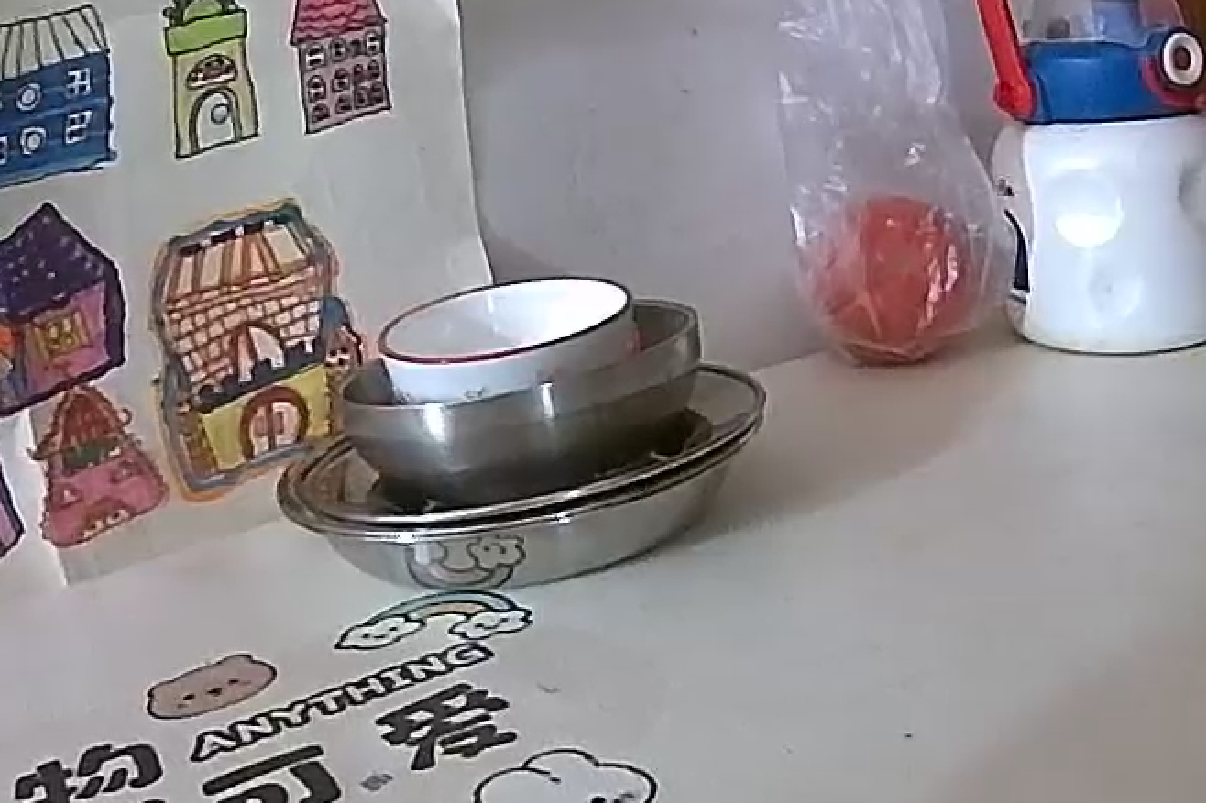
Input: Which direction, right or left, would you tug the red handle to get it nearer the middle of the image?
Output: left
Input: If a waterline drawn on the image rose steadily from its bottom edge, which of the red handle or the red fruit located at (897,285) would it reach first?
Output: the red fruit
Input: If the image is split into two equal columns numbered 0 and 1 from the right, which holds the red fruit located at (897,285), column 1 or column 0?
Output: column 0
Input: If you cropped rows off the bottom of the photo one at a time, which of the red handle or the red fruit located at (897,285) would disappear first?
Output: the red fruit
